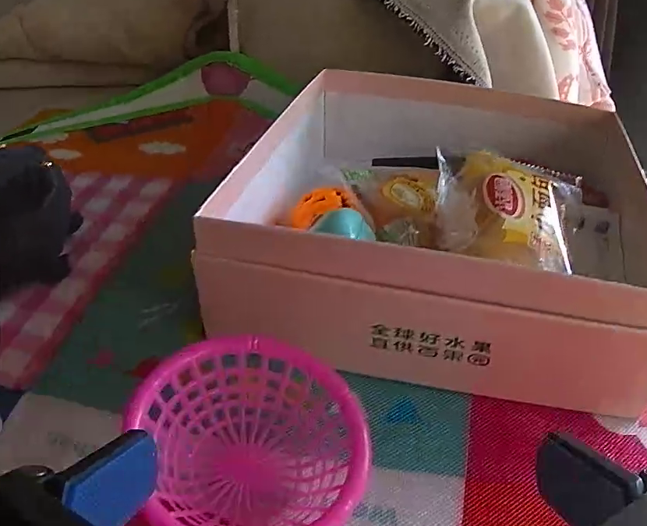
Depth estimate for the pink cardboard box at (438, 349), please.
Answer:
8.8 inches
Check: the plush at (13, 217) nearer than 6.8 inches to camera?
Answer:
Nope
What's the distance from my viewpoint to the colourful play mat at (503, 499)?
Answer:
7.7 inches
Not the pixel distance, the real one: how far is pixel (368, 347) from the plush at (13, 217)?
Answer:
7.3 inches
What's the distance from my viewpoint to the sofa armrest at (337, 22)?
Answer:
17.0 inches
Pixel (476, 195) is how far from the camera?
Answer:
9.8 inches
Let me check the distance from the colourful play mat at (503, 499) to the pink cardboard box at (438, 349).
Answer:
2.5 inches
